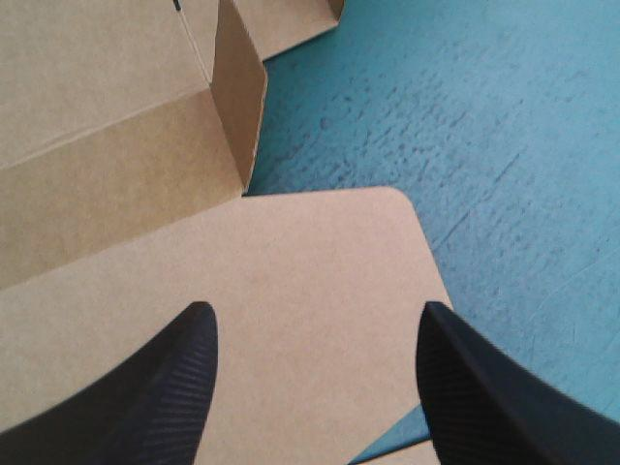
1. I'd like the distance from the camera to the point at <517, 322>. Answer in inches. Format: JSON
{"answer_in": 12.5}
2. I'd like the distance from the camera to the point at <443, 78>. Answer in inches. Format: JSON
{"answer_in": 13.5}
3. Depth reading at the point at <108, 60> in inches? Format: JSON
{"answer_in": 14.0}
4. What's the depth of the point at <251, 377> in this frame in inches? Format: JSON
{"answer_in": 12.1}
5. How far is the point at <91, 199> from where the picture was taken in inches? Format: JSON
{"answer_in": 12.8}
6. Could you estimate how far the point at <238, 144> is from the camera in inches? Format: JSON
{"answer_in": 11.9}
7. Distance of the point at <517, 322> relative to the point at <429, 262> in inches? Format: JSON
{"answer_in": 2.8}
